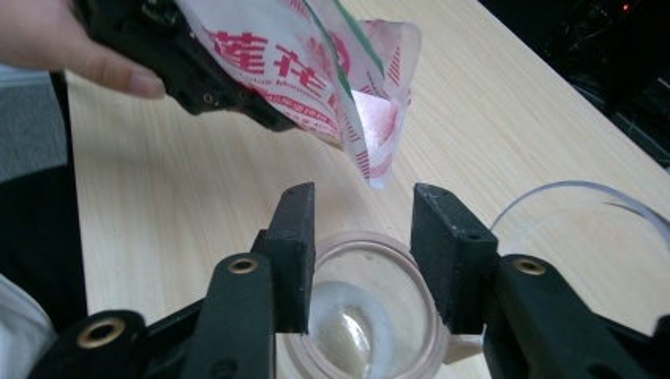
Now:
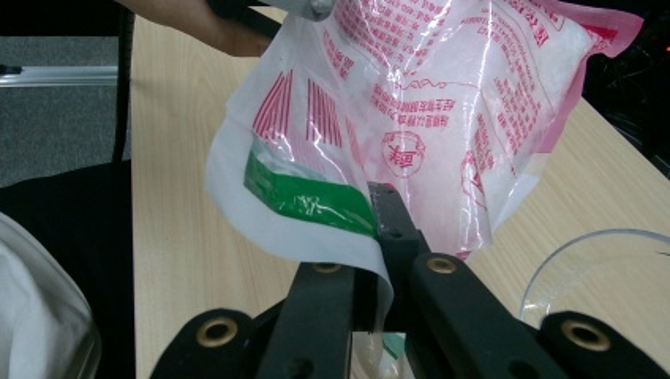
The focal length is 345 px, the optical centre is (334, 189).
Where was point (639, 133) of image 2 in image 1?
[600, 92]
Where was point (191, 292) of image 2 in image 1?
[150, 289]
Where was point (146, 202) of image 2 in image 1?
[93, 201]
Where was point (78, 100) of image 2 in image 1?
[27, 100]
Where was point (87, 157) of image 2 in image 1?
[45, 160]
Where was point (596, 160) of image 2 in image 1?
[555, 120]
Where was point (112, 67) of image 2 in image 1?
hidden
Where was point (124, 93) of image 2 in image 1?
[60, 87]
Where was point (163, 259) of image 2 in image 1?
[117, 258]
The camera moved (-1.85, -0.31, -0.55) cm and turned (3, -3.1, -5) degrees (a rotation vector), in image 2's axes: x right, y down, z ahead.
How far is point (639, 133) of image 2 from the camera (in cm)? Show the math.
In image 1: (600, 92)
Lens distortion: small
Without the rotation = (600, 92) rotated by (-3, 3.1, 5) degrees = (635, 132)
Disparity in x = 635 - 639 = -4 px, too small to triangulate
Estimated depth ≈ 147.9 cm
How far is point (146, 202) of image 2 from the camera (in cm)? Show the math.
In image 1: (93, 201)
Lens distortion: small
Without the rotation = (93, 201) rotated by (-3, 3.1, 5) degrees = (119, 199)
Disparity in x = 119 - 146 = -27 px
Pixels from centre = 119 - 334 = -215 px
Depth = (focal length × move right - pixels from centre × move ahead) / disparity = (345 × (-1.85) - (-215) × (-0.55)) / (-27) = (-638.25 - 118.25) / (-27) = -756.5 / (-27) = 28.0 cm
